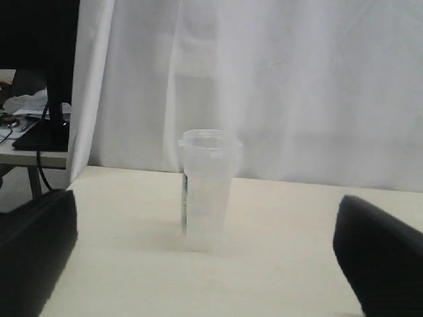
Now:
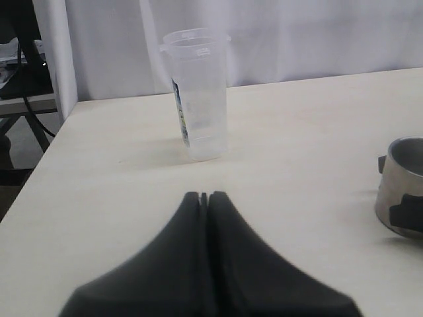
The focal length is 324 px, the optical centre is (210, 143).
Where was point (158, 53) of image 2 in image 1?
[173, 136]
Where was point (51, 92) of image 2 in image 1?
[65, 151]
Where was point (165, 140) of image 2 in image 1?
[163, 222]
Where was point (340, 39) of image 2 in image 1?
[339, 154]
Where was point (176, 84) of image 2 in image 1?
[186, 176]
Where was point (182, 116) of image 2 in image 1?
[185, 205]
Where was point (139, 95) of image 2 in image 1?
[146, 169]
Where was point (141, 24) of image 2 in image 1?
[163, 110]
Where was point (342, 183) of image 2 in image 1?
[328, 303]
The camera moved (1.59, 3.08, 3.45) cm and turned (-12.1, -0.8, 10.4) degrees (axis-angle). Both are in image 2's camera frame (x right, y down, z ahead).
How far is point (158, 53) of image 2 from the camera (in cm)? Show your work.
Match in image 1: (173, 136)
Lens distortion: small
With the camera's turn undone = (173, 136) rotated by (12.1, 0.8, -10.4) degrees = (170, 73)
Shift in y = 73 - 53 = 20 px
Pixels from centre = 73 - 143 = -70 px
Depth = (focal length × move down - pixels from centre × move ahead) / shift = (324 × 3.08 - (-70) × 3.45) / 20 = (997.92 - (-241.5)) / 20 = 1239.42 / 20 = 62.0 cm
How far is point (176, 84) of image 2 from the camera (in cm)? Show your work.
Match in image 1: (186, 176)
Lens distortion: small
With the camera's turn undone = (186, 176) rotated by (12.1, 0.8, -10.4) degrees = (191, 111)
Shift in y = 111 - 84 = 27 px
Pixels from centre = 111 - 143 = -32 px
Depth = (focal length × move down - pixels from centre × move ahead) / shift = (324 × 3.08 - (-32) × 3.45) / 27 = (997.92 - (-110.4)) / 27 = 1108.32 / 27 = 41.0 cm
